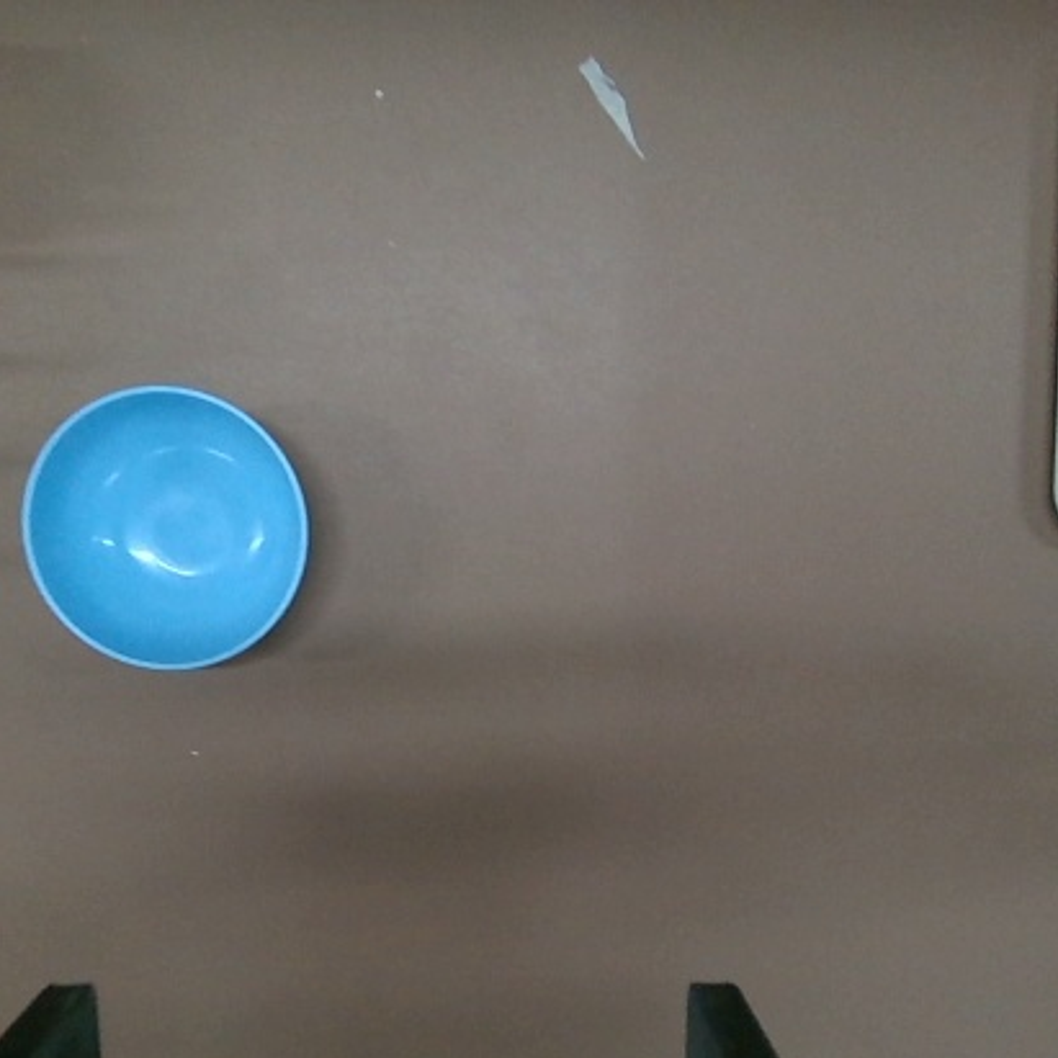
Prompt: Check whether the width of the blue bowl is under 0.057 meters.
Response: nope

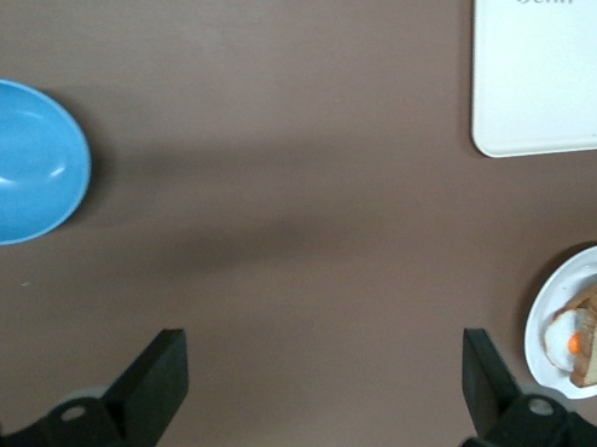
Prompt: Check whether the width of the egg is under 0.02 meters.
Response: nope

